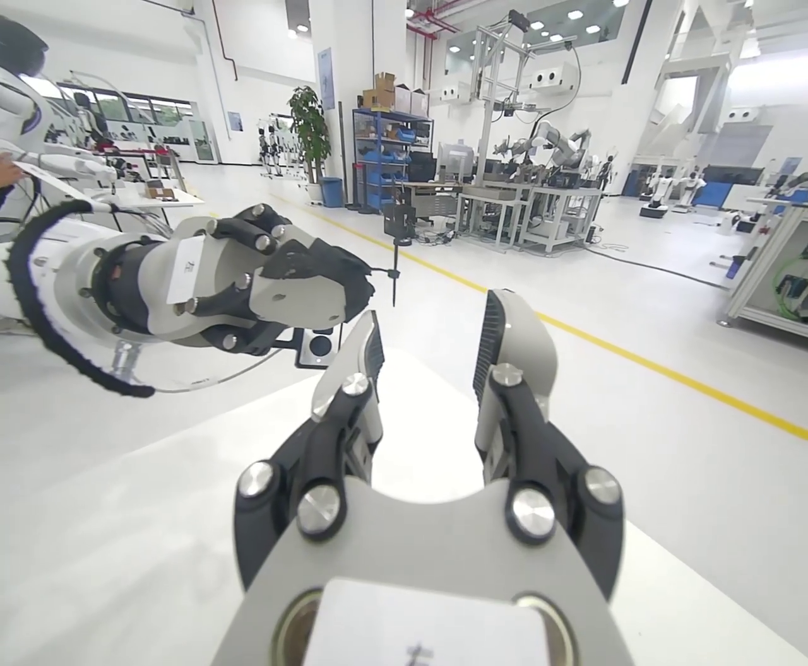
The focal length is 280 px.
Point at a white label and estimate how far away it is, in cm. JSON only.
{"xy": [366, 623], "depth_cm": 4.1}
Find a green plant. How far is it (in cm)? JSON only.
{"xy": [310, 125], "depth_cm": 463.7}
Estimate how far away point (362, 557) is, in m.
0.050
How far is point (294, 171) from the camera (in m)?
6.115
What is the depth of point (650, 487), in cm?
107.8
